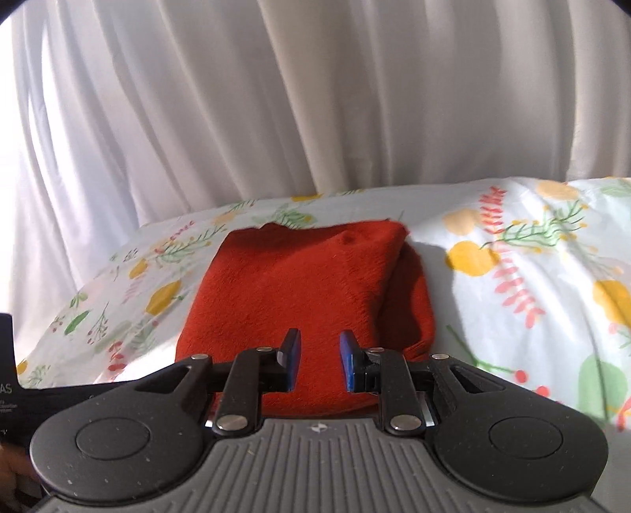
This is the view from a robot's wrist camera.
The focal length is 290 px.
### Which is the more faraway one, the surface at (496, 187) or the white curtain at (276, 99)?
white curtain at (276, 99)

### The surface at (430, 179) closer than 100 cm to the lens?
yes

### the surface at (386, 236) further than 53 cm from cam
no

### I want to know how far the white curtain at (276, 99) is from the surface at (386, 236). Report lengths in centimetres.
34.7

### What's the distance from my viewpoint to the surface at (435, 159)? Report lengths in centimetres.
45.6

### For the surface at (243, 92) and the surface at (553, 287), how much farther from the camera is the first? Report lengths in centimetres.
23.3

### How far into the scene is the surface at (251, 229), counting from the camera? Report lengths in centimetres.
39.3

